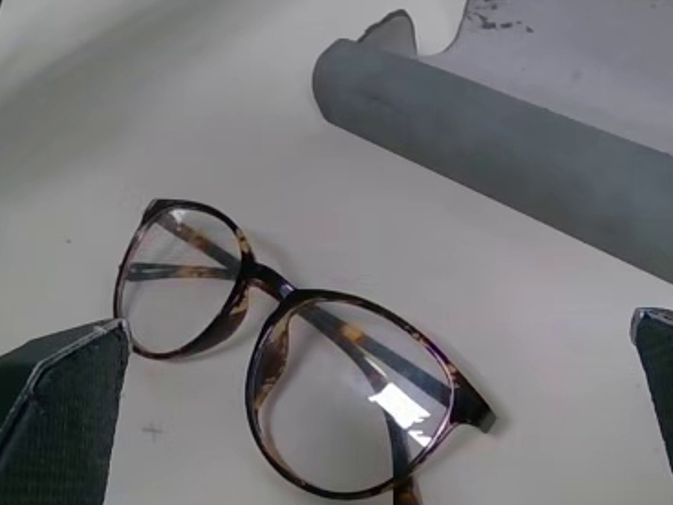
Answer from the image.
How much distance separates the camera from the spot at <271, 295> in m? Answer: 0.201 m.
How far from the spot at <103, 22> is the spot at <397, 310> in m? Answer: 0.274 m.
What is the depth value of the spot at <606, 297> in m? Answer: 0.208 m.
